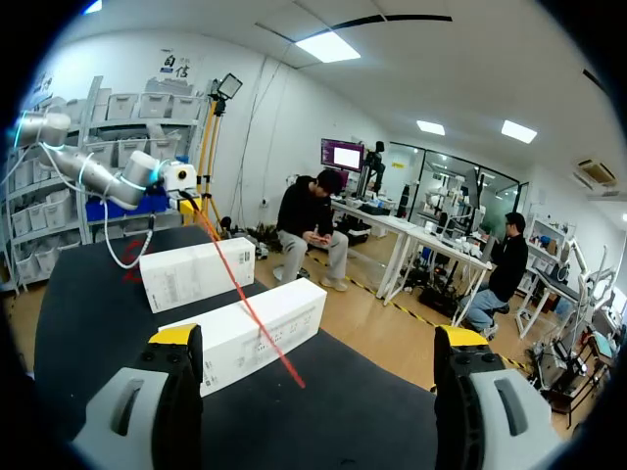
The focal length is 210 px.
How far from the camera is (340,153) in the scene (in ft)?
7.875

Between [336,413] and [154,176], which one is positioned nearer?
[336,413]

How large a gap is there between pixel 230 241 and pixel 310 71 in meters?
3.398

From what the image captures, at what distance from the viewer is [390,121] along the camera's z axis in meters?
4.315

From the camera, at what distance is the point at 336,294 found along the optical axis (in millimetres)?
1901

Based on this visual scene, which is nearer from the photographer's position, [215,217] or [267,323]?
[267,323]

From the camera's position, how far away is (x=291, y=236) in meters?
1.650

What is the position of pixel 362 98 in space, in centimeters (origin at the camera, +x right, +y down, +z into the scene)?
(87.1, -278.7, 332.0)

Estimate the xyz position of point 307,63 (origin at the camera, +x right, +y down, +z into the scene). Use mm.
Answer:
(-173, -2629, 2238)

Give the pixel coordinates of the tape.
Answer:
(240, 294)

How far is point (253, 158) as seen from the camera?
2.617 m

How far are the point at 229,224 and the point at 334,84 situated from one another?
300.0cm

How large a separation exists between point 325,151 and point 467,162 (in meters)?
4.365

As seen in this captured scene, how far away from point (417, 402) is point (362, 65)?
10.644 ft

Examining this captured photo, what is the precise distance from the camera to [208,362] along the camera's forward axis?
197 millimetres

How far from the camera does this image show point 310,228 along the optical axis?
168.8cm

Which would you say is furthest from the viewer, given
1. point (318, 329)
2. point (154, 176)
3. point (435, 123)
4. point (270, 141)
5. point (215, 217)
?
point (435, 123)

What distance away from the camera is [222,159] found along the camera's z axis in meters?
2.268
